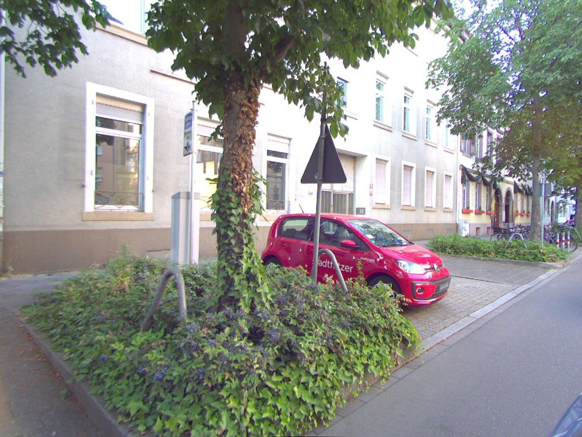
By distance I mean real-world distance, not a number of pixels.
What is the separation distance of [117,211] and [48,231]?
134 cm

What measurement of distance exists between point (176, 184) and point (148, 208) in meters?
28.7

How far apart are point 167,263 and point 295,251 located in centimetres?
223

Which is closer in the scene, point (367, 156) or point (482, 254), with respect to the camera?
point (482, 254)

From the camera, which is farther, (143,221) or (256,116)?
(143,221)

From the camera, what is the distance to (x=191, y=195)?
116 ft

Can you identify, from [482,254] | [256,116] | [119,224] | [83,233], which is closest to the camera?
[256,116]

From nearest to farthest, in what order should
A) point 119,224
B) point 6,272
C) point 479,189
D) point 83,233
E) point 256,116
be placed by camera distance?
point 256,116 → point 6,272 → point 83,233 → point 119,224 → point 479,189

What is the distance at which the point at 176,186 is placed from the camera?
118 feet

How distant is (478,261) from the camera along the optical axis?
11.3 meters

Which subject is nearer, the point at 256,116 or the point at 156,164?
the point at 256,116

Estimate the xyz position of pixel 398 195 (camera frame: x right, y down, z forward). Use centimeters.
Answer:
(509, -103, 1681)

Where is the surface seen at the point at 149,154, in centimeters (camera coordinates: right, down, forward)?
(-335, -147, 866)

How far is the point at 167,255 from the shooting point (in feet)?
19.5

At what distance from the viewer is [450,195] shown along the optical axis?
70.4 feet

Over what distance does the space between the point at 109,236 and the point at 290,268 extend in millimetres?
4164

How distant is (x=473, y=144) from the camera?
23.6 meters

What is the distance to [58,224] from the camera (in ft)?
24.2

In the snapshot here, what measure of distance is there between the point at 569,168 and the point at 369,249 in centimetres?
2217

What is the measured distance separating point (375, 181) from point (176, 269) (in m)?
11.6

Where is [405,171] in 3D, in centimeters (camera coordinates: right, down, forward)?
(564, -221, 1756)

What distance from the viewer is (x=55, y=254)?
7.32m

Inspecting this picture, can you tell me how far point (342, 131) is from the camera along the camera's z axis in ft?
10.8
